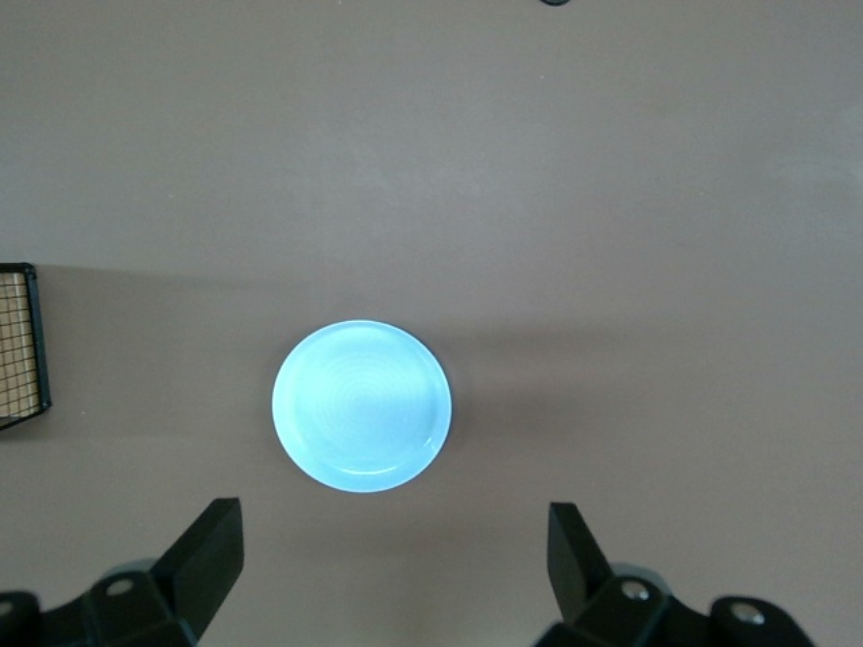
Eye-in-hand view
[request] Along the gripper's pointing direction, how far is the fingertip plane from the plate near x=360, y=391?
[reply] 15.4 inches
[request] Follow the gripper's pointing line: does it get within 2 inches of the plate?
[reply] no
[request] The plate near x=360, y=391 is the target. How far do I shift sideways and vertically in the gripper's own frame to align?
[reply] 2.5 inches to the left / 2.2 inches down
